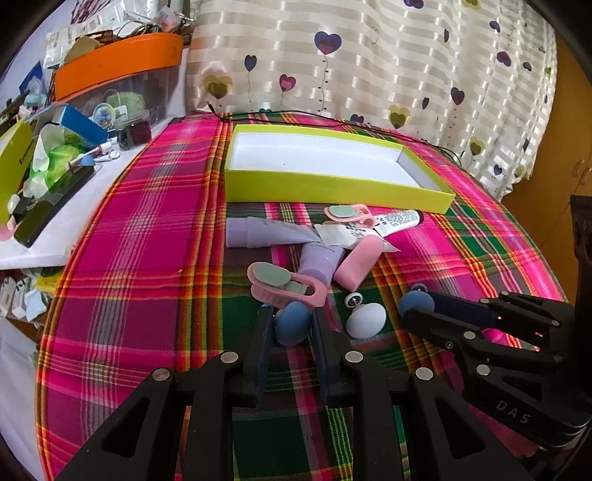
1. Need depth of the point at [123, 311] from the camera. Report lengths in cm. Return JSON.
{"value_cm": 12.3}
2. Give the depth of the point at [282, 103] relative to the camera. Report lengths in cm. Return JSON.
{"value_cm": 49.8}
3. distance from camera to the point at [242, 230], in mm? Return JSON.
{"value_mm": 161}
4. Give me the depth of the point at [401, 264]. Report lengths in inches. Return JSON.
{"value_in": 7.4}
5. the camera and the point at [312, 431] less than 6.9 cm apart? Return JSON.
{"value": false}
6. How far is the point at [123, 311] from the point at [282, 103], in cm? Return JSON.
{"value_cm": 57.7}
